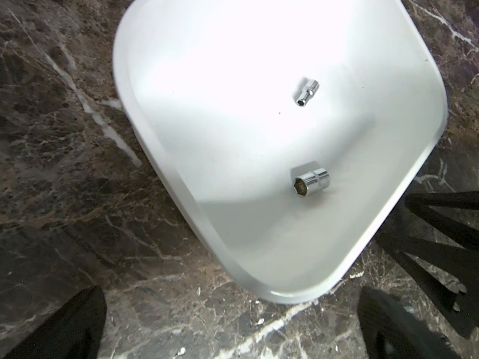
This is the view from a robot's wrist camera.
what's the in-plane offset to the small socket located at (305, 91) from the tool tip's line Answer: Right: 6.3 cm / up: 3.0 cm.
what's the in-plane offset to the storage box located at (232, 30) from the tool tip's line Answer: Left: 0.2 cm / up: 7.8 cm.
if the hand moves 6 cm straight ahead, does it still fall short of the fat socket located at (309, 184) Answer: Yes.
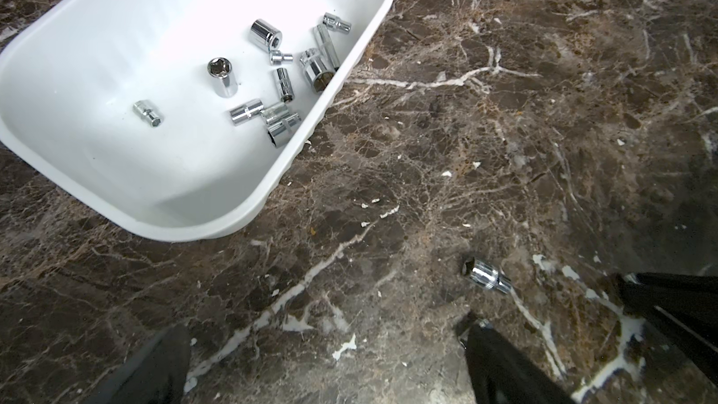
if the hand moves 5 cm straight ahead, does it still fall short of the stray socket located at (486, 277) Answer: Yes.
